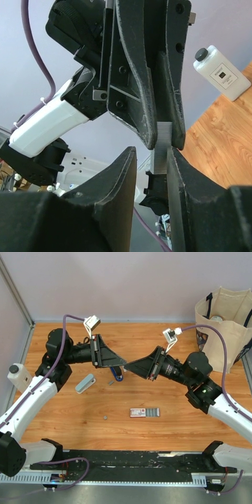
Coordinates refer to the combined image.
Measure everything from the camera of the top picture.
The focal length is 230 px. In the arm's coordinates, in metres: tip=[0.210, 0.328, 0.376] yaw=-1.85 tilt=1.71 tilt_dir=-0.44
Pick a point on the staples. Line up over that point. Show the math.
Staples: pixel (162, 144)
Going straight down, the gripper lands at: (153, 158)
Gap right in the image: about 0.012 m
Gap up in the image: about 0.002 m
Image right, in the arm's axes = (cos(yaw), sin(yaw)) = (cos(-1.85), sin(-1.85)) = (-0.276, -0.961)
Image up, in the arm's axes = (-sin(yaw), cos(yaw)) = (0.961, -0.276)
Move = gap right * image right + gap up * image up = 0.012 * (-0.276, -0.961) + 0.002 * (0.961, -0.276) = (-0.001, -0.012) m
Target = tip + move = (0.210, 0.328) + (-0.001, -0.012) = (0.209, 0.316) m
Distance to move = sqrt((-0.001)^2 + (-0.012)^2) = 0.012 m
Already lined up (within 0.02 m)? 0.012 < 0.02, so yes
